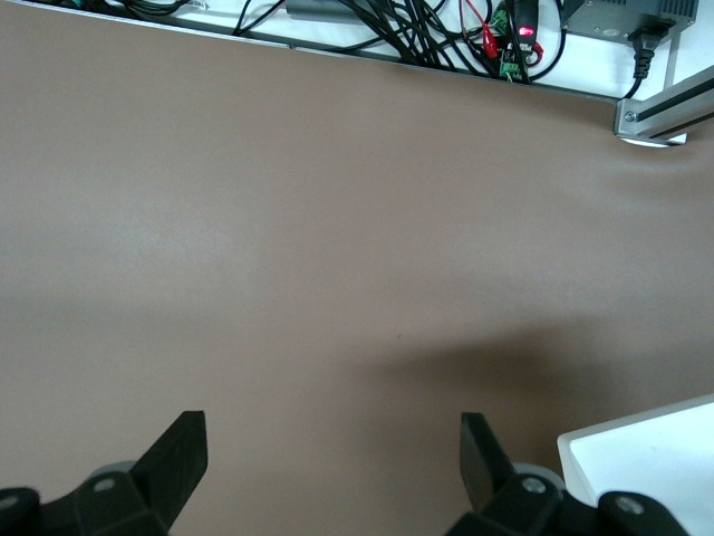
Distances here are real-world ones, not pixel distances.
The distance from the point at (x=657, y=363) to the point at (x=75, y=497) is 577 mm.
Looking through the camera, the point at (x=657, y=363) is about 500 mm away.
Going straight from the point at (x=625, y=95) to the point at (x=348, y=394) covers 467 mm.
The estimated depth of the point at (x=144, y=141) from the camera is 460 mm.
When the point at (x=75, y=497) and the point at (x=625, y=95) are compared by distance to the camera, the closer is the point at (x=75, y=497).
